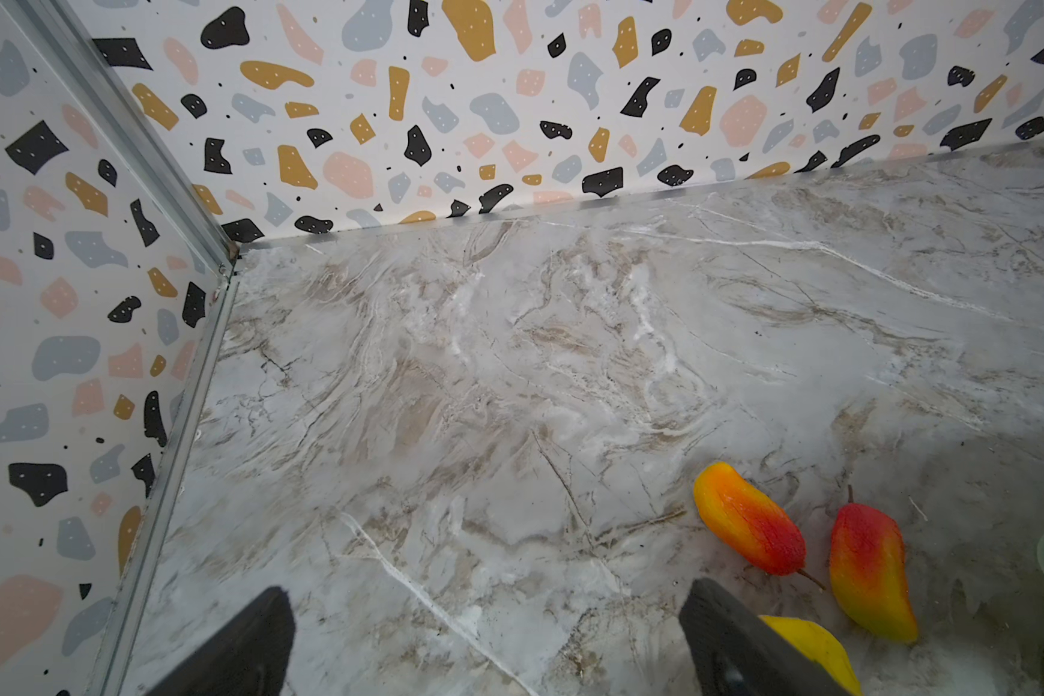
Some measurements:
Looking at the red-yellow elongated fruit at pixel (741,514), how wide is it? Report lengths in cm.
4.2 centimeters

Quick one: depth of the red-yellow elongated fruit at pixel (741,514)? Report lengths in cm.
28.7 centimeters

